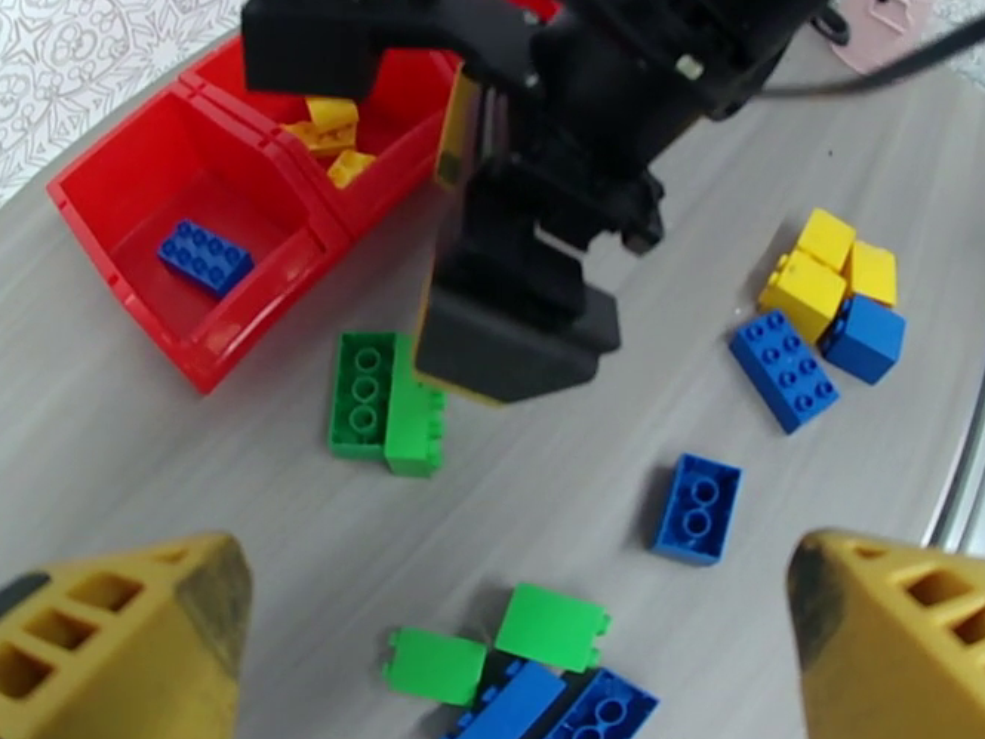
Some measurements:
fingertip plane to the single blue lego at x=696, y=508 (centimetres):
13.1
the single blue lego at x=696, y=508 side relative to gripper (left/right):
right
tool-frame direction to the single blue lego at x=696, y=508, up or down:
down
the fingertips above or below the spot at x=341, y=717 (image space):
above
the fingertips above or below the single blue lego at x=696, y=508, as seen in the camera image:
below
